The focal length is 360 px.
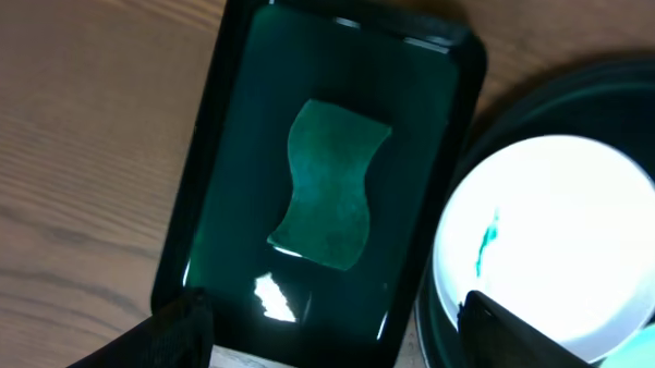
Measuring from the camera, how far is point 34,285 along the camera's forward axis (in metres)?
0.302

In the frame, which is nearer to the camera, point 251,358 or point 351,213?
point 351,213

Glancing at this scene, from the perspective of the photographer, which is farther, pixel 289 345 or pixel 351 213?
pixel 289 345

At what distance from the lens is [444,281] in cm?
27.8

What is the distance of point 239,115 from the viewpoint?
288mm

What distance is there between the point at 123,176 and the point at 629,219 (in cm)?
41.2

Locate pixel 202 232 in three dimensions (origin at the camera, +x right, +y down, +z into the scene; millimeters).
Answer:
(-103, 40, 294)

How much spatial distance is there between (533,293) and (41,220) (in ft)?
1.359

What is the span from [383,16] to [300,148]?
11.6 centimetres

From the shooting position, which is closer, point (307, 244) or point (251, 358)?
point (307, 244)

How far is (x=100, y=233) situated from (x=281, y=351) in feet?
0.592

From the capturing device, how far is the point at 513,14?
28.0 cm

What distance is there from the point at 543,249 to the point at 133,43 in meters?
0.376

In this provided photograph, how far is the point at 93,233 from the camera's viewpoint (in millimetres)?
298

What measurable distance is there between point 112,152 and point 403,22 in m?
0.254

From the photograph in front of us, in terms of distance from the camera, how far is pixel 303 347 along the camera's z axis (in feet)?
0.979

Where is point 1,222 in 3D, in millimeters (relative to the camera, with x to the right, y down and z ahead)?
(-271, 32, 299)

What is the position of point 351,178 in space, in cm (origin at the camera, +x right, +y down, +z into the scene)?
(1.8, -0.5, 26.5)

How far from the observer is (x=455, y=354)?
29.0 cm

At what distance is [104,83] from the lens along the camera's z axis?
291mm

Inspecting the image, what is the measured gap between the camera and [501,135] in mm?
277
